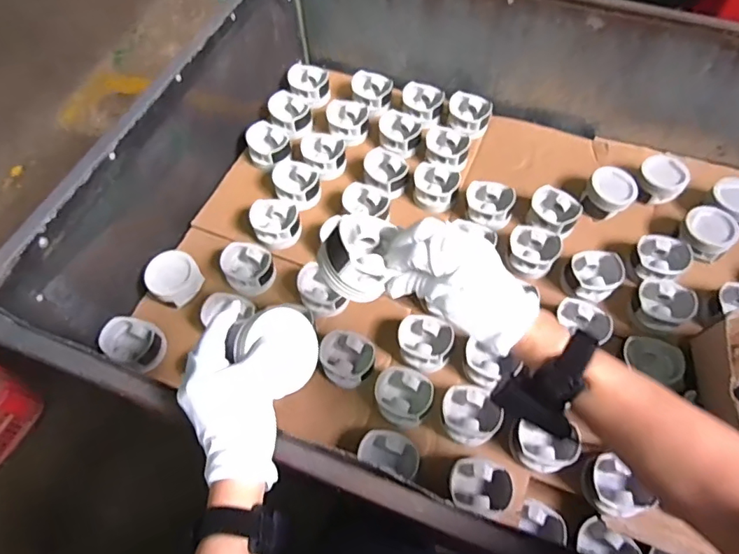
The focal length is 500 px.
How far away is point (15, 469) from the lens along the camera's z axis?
3.717 feet

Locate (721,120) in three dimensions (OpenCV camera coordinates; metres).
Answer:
(0.571, -0.254, 0.820)

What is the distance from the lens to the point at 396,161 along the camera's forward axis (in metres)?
0.870

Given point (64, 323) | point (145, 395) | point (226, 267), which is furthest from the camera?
point (226, 267)

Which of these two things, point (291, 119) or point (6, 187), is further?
point (6, 187)

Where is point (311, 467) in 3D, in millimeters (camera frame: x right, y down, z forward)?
(-51, 168, 444)

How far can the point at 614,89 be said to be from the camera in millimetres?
850

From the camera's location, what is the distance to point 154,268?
761mm

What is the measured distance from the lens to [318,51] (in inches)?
39.74

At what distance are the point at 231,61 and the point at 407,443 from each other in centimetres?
64.9

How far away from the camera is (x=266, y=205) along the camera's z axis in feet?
2.685

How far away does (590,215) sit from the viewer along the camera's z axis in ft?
2.738

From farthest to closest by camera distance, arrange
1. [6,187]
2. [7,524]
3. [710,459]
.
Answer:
1. [6,187]
2. [7,524]
3. [710,459]

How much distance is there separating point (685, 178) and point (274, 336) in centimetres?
71.9

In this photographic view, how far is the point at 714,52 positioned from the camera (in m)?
0.742

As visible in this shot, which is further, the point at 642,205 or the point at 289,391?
the point at 642,205

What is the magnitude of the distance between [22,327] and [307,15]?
73.4cm

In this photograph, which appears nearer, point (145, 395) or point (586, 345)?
point (586, 345)

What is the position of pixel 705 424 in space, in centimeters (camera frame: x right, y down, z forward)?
(24.1, 10.6, 36.2)

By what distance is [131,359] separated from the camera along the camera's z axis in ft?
2.330

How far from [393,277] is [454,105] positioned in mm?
582

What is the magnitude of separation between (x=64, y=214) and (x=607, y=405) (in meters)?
0.623

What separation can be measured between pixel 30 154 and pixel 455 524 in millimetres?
1701
